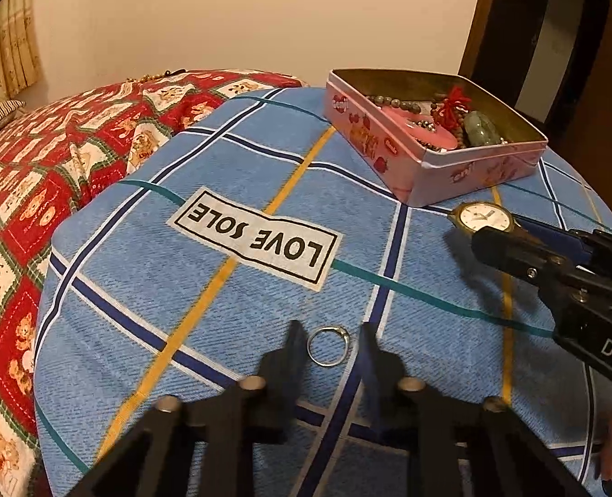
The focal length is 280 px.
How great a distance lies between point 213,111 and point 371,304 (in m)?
0.231

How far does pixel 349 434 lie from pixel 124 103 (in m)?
0.470

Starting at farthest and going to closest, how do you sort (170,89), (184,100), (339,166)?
(170,89) > (184,100) > (339,166)

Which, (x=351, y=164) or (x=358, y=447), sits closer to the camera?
(x=358, y=447)

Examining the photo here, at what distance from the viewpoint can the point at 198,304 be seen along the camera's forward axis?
12.4cm

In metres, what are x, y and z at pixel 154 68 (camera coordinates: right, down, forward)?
(-0.918, -1.062, 1.227)

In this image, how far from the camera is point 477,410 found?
0.061 m

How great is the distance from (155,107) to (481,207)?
36.0 cm

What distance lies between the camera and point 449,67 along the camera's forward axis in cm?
92.9

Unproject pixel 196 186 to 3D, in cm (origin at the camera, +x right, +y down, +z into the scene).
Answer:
(-7.2, -4.0, 17.0)

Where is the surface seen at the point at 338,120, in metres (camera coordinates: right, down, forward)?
(0.027, -0.115, 0.232)

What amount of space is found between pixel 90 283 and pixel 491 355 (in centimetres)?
21.3

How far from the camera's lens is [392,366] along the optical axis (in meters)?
0.088

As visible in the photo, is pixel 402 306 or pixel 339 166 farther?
pixel 339 166

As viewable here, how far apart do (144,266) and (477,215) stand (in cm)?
18.2

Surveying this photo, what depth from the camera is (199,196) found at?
16.6 cm

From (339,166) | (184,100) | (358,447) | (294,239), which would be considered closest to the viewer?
(358,447)

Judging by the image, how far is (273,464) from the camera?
83 millimetres

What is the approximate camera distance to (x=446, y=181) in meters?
0.173

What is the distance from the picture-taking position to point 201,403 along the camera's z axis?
0.072m

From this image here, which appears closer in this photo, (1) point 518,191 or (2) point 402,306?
(2) point 402,306

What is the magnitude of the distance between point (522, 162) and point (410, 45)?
1.101m

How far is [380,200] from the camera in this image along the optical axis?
0.185 m
